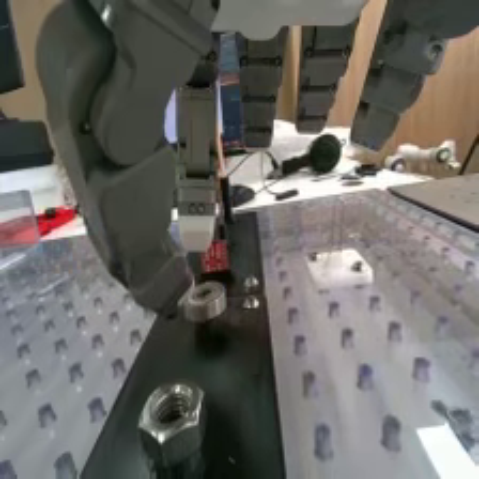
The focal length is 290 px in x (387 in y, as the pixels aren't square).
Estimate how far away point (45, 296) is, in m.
0.253
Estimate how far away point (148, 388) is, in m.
0.127
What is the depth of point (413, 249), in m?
0.227
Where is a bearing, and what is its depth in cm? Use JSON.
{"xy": [206, 302], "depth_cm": 14.8}
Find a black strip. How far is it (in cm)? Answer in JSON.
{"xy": [240, 368], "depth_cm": 13.0}
